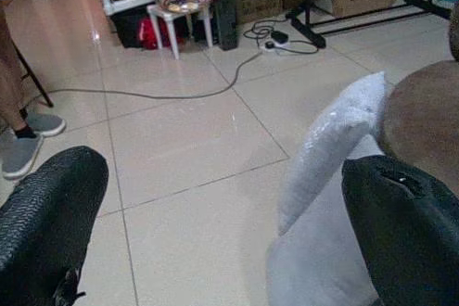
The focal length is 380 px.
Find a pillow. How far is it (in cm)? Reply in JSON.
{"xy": [352, 116], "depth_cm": 76.6}
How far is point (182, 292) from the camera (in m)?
0.93
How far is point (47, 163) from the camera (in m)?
0.09
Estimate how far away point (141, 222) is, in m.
1.14
